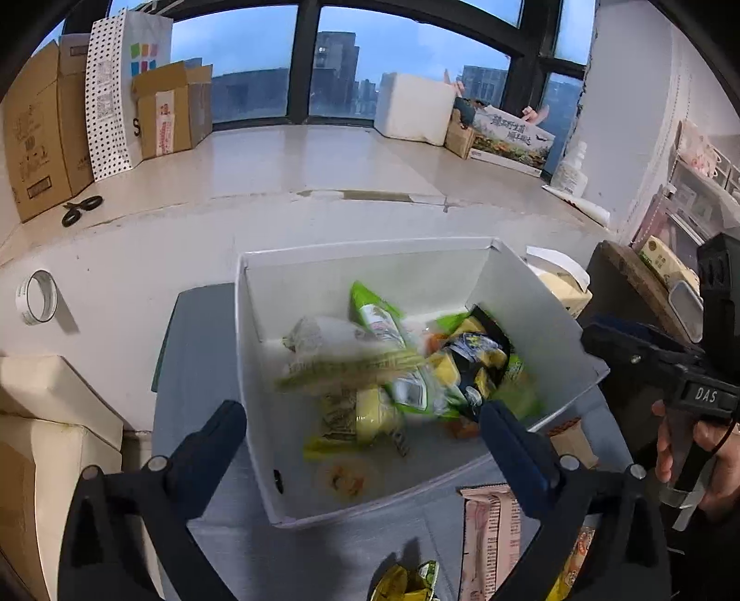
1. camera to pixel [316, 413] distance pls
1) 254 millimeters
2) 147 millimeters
1
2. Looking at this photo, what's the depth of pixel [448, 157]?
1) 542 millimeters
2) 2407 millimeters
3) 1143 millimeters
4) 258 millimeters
1
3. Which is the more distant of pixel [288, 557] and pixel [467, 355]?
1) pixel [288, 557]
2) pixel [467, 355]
2
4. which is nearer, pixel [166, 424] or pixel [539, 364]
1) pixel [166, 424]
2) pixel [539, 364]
1
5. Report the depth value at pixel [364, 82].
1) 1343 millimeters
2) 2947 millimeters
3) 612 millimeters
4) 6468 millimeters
3
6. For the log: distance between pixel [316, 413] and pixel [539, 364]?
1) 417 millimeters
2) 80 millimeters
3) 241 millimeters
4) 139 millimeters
3
